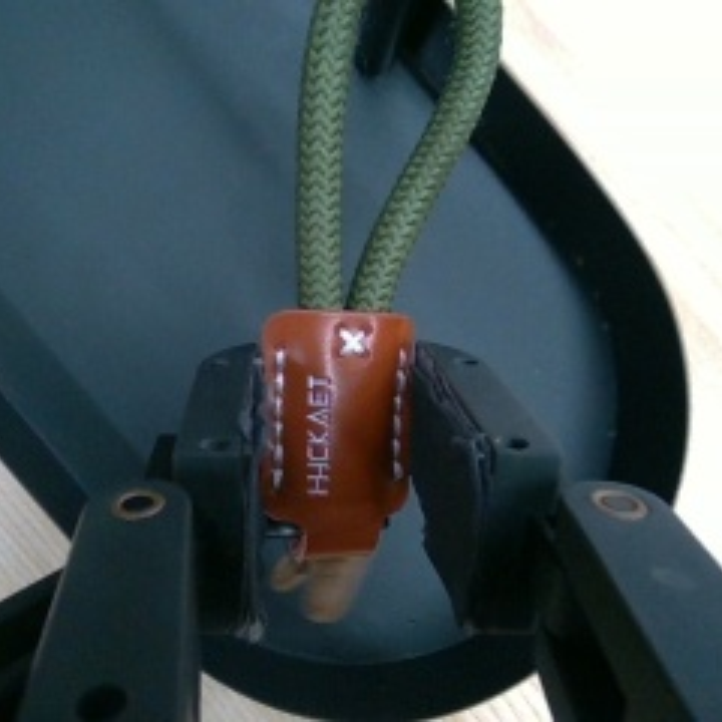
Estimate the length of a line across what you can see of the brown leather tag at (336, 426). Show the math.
Actual size ≈ 3.2 cm
Edge pixels: (333, 555), (339, 315)
Size in the image = sqrt((339 - 333)^2 + (555 - 315)^2) = 240 px
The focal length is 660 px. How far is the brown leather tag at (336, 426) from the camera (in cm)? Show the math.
Distance from the camera = focal length * actual size / size in the image = 660 * 3.2 / 240 = 8.8 cm
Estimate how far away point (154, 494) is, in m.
0.070
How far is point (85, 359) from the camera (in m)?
0.183
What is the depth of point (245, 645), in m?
0.177
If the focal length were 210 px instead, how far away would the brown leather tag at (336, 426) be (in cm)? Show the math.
Distance from the camera = focal length * actual size / size in the image = 210 * 3.2 / 240 = 2.8 cm
